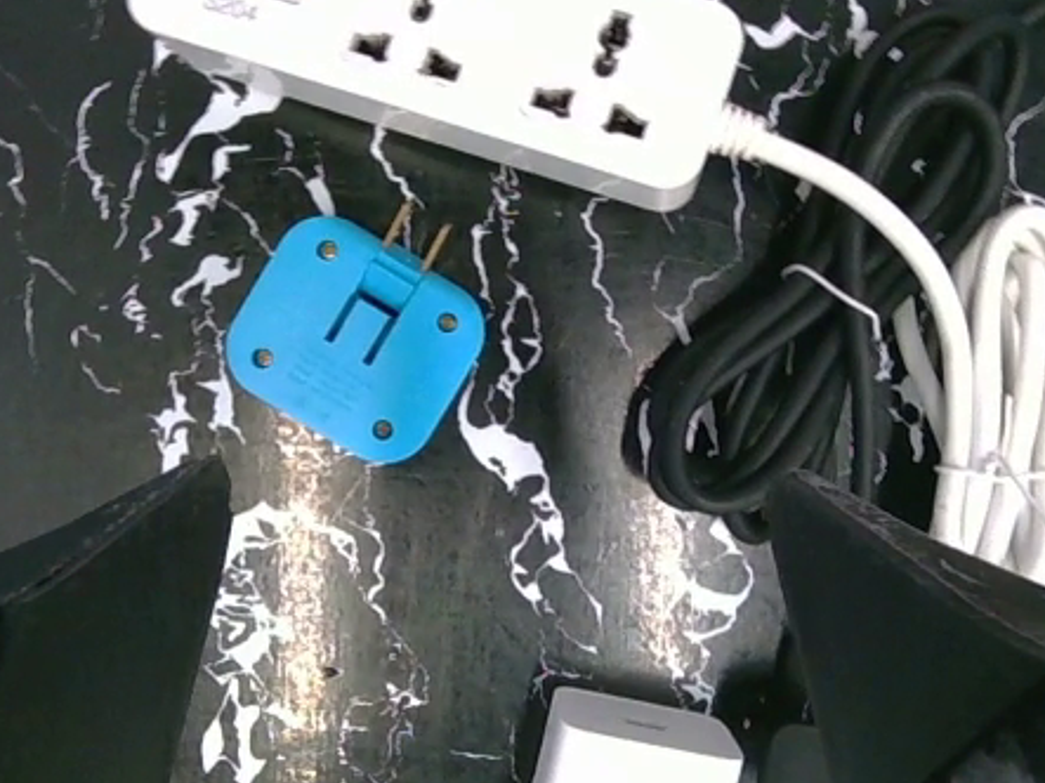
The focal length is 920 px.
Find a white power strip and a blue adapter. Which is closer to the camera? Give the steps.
White power strip: pixel (579, 74), depth ≈ 22.8 cm
Blue adapter: pixel (359, 340), depth ≈ 26.2 cm
Comparison: 22.8 < 26.2
Answer: white power strip
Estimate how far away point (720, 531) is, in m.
0.284
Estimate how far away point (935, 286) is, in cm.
24.4
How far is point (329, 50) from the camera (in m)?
0.233
